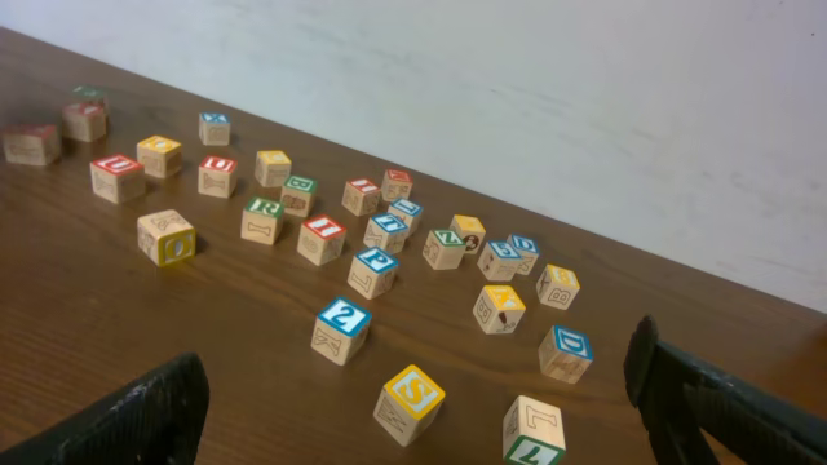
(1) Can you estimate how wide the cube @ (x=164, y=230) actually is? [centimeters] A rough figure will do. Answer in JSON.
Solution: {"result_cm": 4}
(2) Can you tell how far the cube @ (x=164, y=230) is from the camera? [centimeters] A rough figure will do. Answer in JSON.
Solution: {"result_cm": 32}
